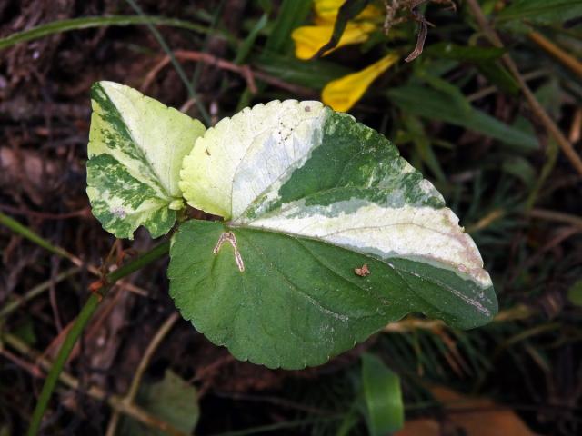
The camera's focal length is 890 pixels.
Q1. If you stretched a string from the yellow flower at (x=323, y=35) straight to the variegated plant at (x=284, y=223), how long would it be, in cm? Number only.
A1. 5.9

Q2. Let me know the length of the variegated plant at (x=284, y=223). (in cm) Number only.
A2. 7.2

